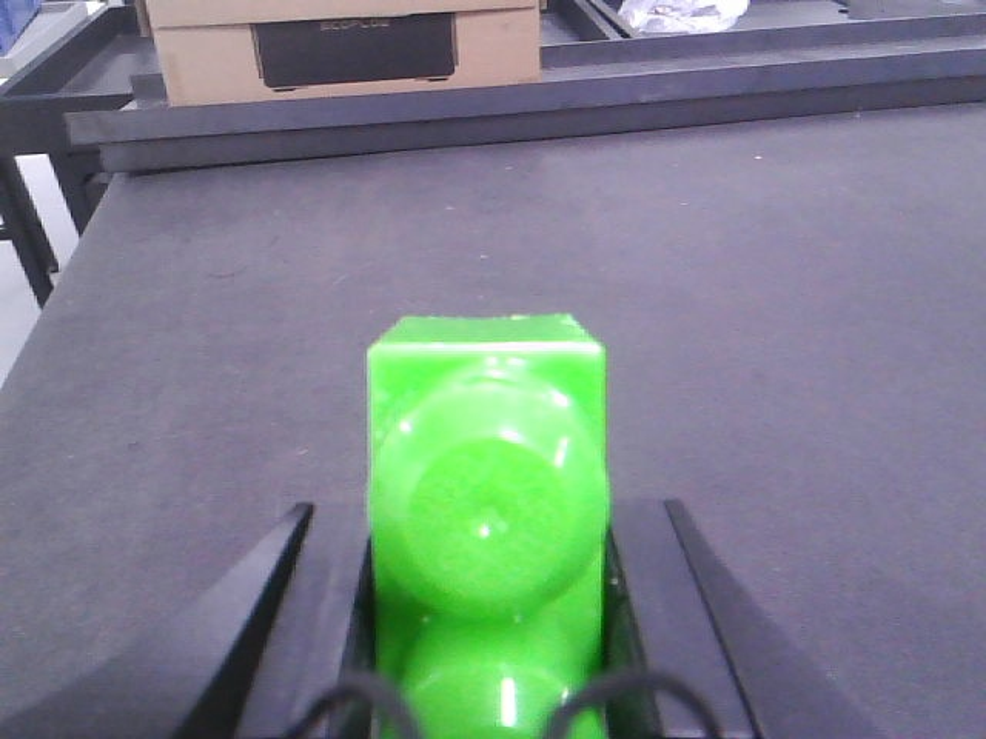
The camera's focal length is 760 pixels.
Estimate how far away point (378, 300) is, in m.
0.732
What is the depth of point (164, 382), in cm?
64.3
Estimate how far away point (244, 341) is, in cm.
68.7
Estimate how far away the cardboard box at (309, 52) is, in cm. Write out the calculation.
Real size ≈ 45.7 cm
Edges: (159, 52), (538, 52)
Apparent size = 538 - 159 = 379 px
Depth = focal length × real size / apparent size = 760 × 45.7 / 379 = 91.6 cm
